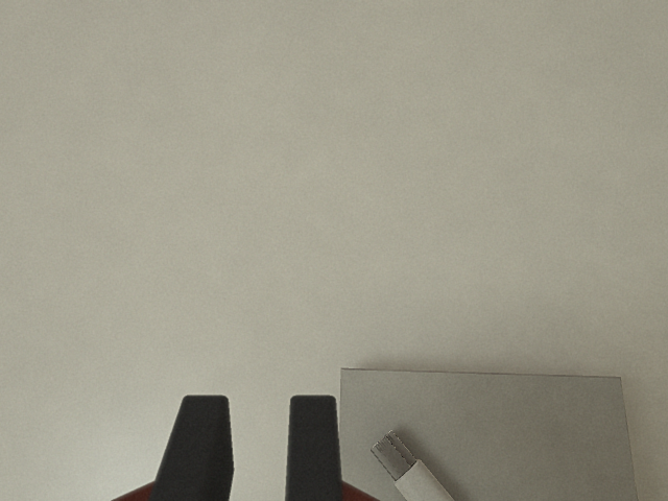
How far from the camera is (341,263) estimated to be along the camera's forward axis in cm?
26.3

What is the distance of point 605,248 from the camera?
0.820 feet

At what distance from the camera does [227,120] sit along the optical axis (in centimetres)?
29.8

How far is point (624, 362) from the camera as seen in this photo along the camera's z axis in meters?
0.233

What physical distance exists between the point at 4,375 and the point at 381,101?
10.21 inches

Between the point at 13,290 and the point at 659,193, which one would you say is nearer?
the point at 659,193

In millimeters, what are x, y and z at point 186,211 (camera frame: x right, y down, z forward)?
(-85, -22, 282)

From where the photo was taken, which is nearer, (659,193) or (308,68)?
(659,193)

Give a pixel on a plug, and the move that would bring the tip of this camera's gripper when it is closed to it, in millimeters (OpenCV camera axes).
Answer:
(408, 471), offset (44, 47, 91)

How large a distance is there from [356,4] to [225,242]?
0.171 meters

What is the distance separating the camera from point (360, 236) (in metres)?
0.266

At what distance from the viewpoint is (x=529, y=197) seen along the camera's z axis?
0.262 meters

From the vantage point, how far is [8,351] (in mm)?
269

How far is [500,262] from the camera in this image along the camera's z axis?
0.254 m

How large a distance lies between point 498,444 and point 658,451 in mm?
74

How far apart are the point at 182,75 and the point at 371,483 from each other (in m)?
0.258

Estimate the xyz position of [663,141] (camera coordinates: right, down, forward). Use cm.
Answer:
(16.8, -5.6, 26.3)
